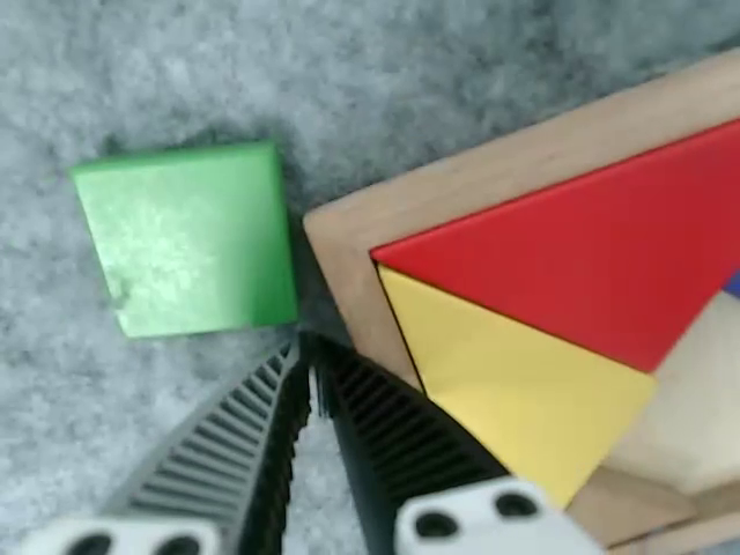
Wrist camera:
Query: Give me the range from the camera to the wooden tray at (348,248).
A: 65 millimetres
B: 101 millimetres
Result: B
Query: For the log: distance between the green square at (186,237) and the wooden tray at (348,248)?
A: 17 millimetres
B: 25 millimetres
C: 37 millimetres
D: 11 millimetres
Result: C
Query: i need the depth for the yellow triangle at (509,383)
A: 499 millimetres
B: 54 millimetres
C: 238 millimetres
D: 113 millimetres
Result: D
Query: Distance of the green square at (186,237) from the lens?
A: 220 millimetres
B: 434 millimetres
C: 856 millimetres
D: 112 millimetres
Result: D
Query: Check which of the spot at (505,480) and the spot at (624,387) is farther from the camera.
A: the spot at (505,480)
B: the spot at (624,387)
Result: B
